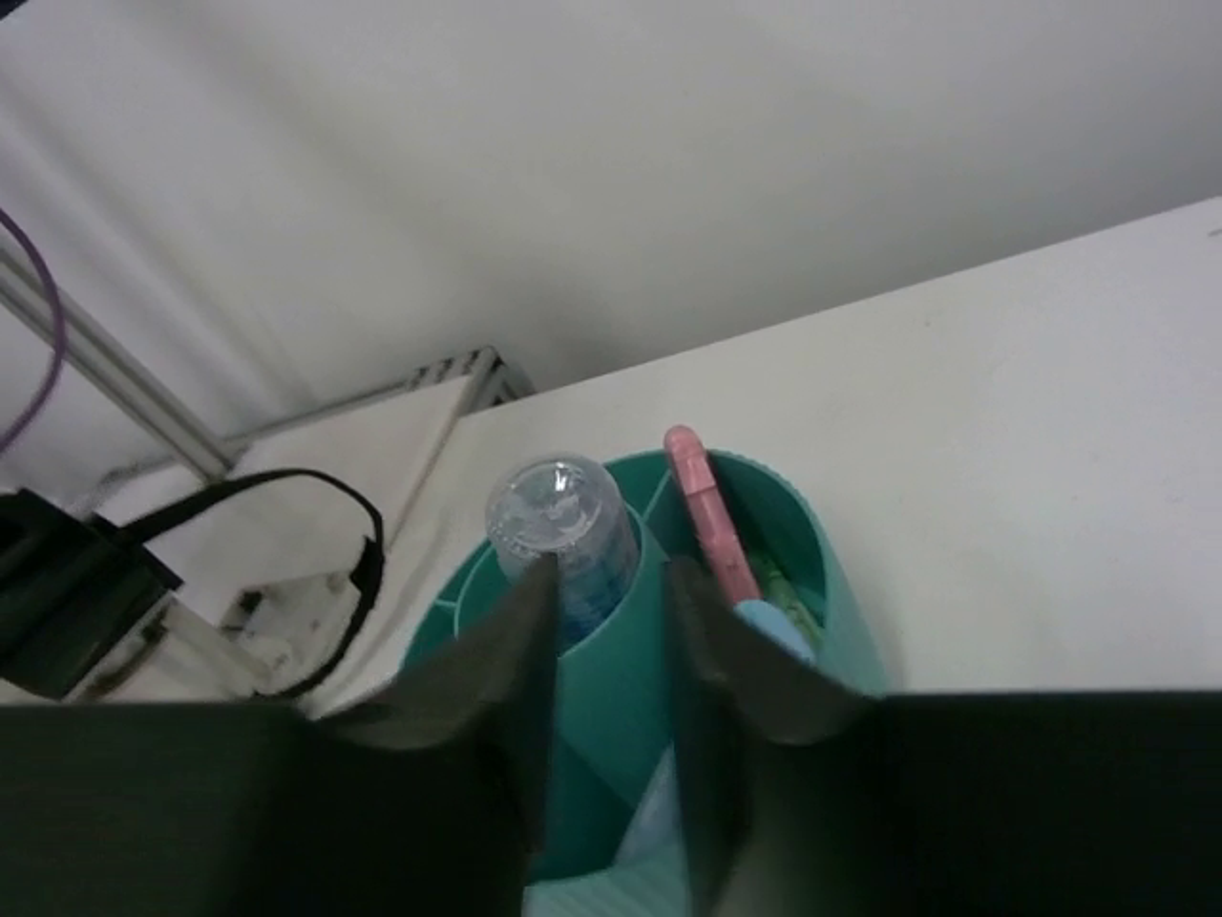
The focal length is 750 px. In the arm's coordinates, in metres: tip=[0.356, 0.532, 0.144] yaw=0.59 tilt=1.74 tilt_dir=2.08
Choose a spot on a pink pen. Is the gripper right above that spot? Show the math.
Pink pen: pixel (684, 449)
Going straight down, the gripper lands at: (825, 879)
Offset right in the picture ≈ 0.005 m (as if seen from straight overhead; perspective puts the point's pixel left of the landing spot)
Offset up in the picture ≈ 0.092 m
Picture right, in the arm's axes = (cos(yaw), sin(yaw)) = (cos(0.59), sin(0.59)) = (0.831, 0.556)
Picture up, in the arm's axes = (-sin(yaw), cos(yaw)) = (-0.556, 0.831)
Move = offset right · picture right + offset up · picture up = 0.005 · (0.831, 0.556) + 0.092 · (-0.556, 0.831) = (-0.047, 0.079) m
New position = tip + move = (0.356, 0.532) + (-0.047, 0.079) = (0.309, 0.611) m
Length of the move = √((-0.047)² + 0.079²) = 0.092 m
Lined up (within 0.02 m)? 0.092 ≥ 0.02, so no
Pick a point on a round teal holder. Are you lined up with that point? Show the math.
Round teal holder: pixel (613, 725)
Going straight down, the gripper lands at: (825, 879)
Offset right in the picture ≈ -0.024 m
Offset up in the picture ≈ 0.002 m
Picture right, in the arm's axes = (cos(yaw), sin(yaw)) = (cos(0.59), sin(0.59)) = (0.831, 0.556)
Picture up, in the arm's axes = (-sin(yaw), cos(yaw)) = (-0.556, 0.831)
Move = offset right · picture right + offset up · picture up = -0.024 · (0.831, 0.556) + 0.002 · (-0.556, 0.831) = (-0.021, -0.012) m
New position = tip + move = (0.356, 0.532) + (-0.021, -0.012) = (0.335, 0.520) m
Length of the move = √((-0.021)² + (-0.012)²) = 0.024 m
Lined up (within 0.02 m)? 0.024 ≥ 0.02, so no
